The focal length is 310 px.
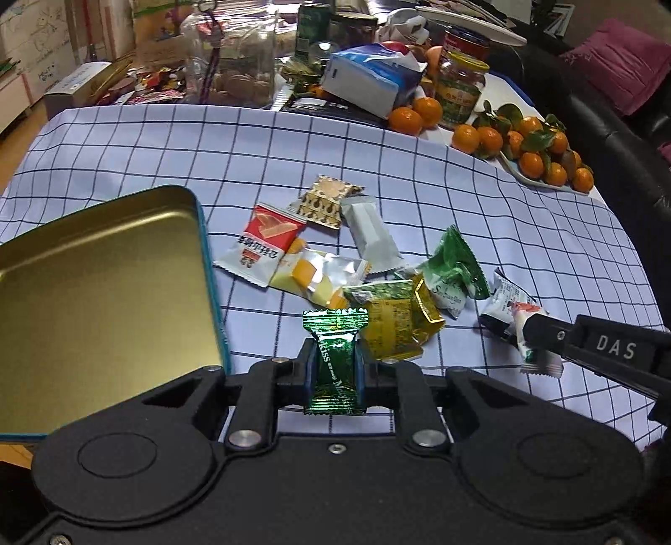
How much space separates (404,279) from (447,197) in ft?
0.47

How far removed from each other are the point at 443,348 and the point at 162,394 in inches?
8.00

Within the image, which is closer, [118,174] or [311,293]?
[311,293]

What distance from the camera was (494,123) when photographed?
38.0 cm

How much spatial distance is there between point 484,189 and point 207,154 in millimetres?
327

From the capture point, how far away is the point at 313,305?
0.24m

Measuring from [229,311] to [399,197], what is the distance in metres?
0.20

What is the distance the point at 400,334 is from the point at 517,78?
1009mm

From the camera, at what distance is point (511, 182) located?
0.36 metres

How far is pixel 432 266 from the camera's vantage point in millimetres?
238

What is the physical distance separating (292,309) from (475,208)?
235 mm

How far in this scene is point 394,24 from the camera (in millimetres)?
530

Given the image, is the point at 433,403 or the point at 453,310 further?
the point at 453,310

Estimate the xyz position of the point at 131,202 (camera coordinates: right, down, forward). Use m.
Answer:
(-0.194, -0.066, 0.240)

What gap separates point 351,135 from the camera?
1.058 ft

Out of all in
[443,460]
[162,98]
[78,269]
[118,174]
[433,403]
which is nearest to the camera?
[443,460]

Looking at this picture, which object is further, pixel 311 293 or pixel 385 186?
pixel 385 186

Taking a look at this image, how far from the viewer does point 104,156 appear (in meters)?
0.27

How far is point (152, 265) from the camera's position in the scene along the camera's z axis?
0.770 feet

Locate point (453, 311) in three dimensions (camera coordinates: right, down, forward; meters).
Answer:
(0.092, 0.030, 0.237)

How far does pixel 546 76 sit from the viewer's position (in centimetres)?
74.2

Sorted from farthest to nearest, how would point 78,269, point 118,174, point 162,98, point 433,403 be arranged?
point 162,98
point 118,174
point 78,269
point 433,403

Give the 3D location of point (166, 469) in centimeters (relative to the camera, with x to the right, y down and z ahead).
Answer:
(-3.3, 3.8, 4.5)
